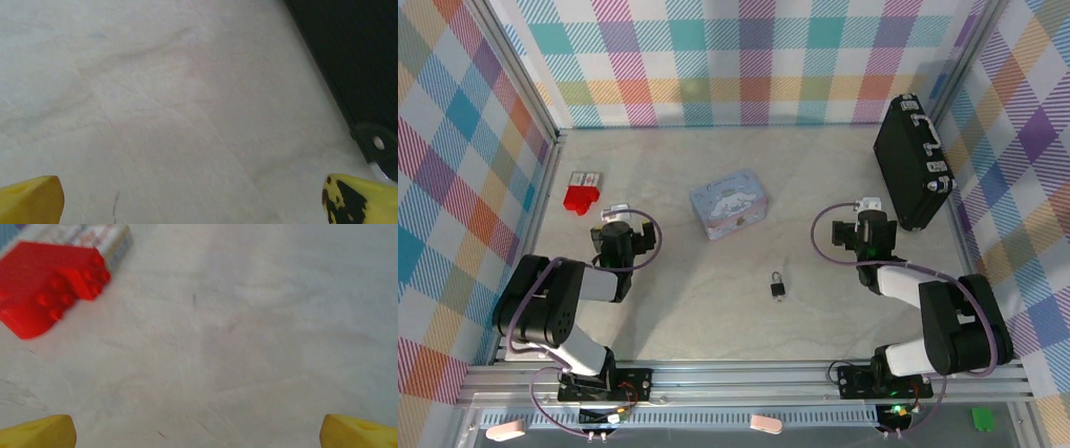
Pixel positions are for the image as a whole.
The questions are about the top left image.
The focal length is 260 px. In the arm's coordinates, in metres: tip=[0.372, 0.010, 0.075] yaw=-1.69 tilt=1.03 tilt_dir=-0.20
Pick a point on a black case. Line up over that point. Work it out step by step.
Black case: at (338, 17)
Where the gripper would land: (176, 213)
Gap right in the picture: about 0.099 m
Gap up in the picture: about 0.113 m
Picture right, in the arm's axes = (cos(yaw), sin(yaw)) = (cos(-1.69), sin(-1.69)) = (-0.119, -0.993)
Picture up, in the arm's axes = (-sin(yaw), cos(yaw)) = (0.993, -0.119)
Move = gap right * picture right + gap up * picture up = 0.099 * (-0.119, -0.993) + 0.113 * (0.993, -0.119) = (0.100, -0.112) m
Goal = tip + move = (0.372, 0.010) + (0.100, -0.112) = (0.472, -0.102) m
Distance to move = sqrt(0.100^2 + (-0.112)^2) = 0.150 m
Lined up before moving (within 0.02 m)? 0.150 >= 0.02, so no
